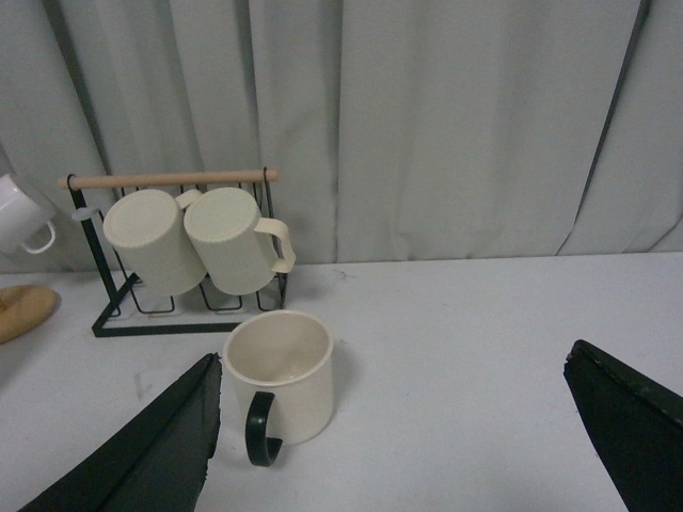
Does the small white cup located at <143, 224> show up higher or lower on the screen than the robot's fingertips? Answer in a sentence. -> In the shot, the small white cup located at <143, 224> appears higher than the robot's fingertips.
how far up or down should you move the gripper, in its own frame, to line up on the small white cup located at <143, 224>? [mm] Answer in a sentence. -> It's 107 mm down in the gripper's frame.
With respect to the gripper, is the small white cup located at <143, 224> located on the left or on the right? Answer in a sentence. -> That's left.
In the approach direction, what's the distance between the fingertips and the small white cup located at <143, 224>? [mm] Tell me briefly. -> Approximately 300 mm.
